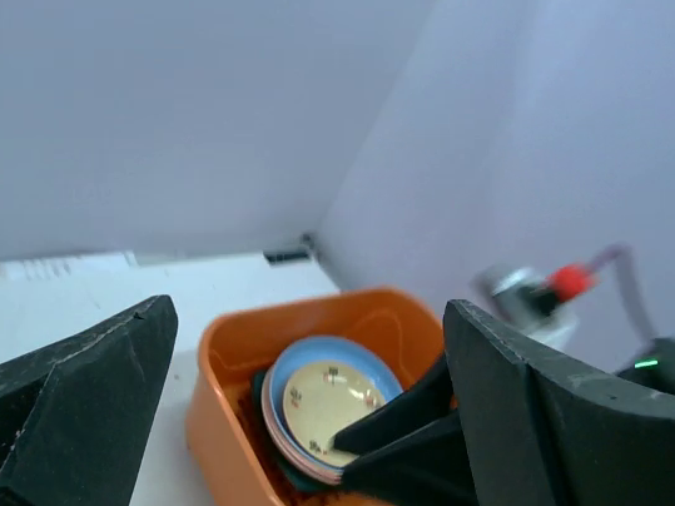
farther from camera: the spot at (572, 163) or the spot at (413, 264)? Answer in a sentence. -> Between the spot at (572, 163) and the spot at (413, 264), the more distant from the lens is the spot at (413, 264).
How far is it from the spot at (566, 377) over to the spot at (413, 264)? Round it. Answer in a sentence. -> The actual distance between the spot at (566, 377) and the spot at (413, 264) is close to 84 cm.
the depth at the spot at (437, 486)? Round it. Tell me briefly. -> The depth of the spot at (437, 486) is 29 cm.
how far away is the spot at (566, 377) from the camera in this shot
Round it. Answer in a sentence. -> From where the picture was taken, the spot at (566, 377) is about 9 cm away.
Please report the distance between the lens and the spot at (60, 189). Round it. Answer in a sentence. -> The spot at (60, 189) appears at a camera distance of 68 cm.
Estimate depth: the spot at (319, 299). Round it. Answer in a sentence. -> Relative to the camera, the spot at (319, 299) sits at a depth of 67 cm.
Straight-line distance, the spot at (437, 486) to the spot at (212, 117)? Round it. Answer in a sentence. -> The spot at (437, 486) and the spot at (212, 117) are 62 cm apart.
